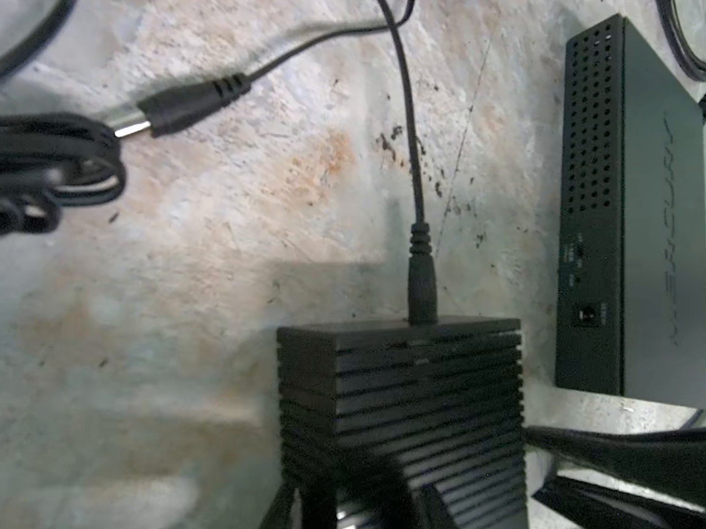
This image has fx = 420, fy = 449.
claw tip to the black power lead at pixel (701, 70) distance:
15.2 inches
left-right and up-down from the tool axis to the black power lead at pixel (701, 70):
right by 10.4 inches, up by 2.7 inches
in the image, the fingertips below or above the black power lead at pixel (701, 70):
below
